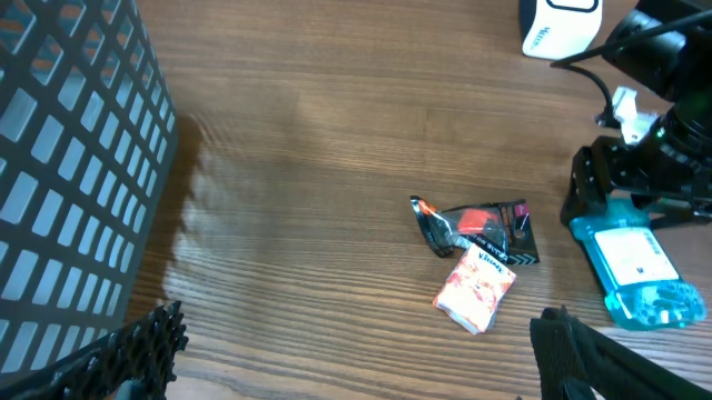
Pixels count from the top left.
[request] How far must I translate sideways so my jaws align with the mouthwash bottle at [653, 301]? I need it in m.
[reply] 0.27 metres to the right
[request] How far from the camera would you say the packet at [491, 226] is? I need it in m.
[reply] 0.38 metres
[request] how much to nudge the hand left or right for the packet at [491, 226]
I need it in m.
[reply] 0.14 metres to the right
[request] If the gripper moves 0.23 metres in the direction it points, is it still short of the mouthwash bottle at [653, 301], or not? Reply YES or NO.
[reply] NO
